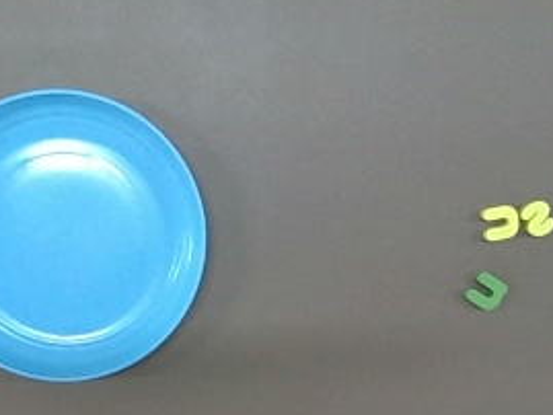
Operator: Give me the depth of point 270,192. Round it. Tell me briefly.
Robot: About 57 centimeters from the camera.
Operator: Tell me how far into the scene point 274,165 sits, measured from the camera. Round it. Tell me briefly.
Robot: 57 centimeters from the camera.
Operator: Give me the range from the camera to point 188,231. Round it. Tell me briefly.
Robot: Maybe 54 centimeters.
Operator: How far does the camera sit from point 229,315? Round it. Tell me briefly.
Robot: 57 centimeters, roughly.
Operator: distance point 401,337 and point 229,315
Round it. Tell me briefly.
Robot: Roughly 13 centimeters in a straight line.
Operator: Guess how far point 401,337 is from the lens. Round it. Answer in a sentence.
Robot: It's 58 centimeters away.
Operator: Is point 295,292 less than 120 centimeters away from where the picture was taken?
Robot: Yes
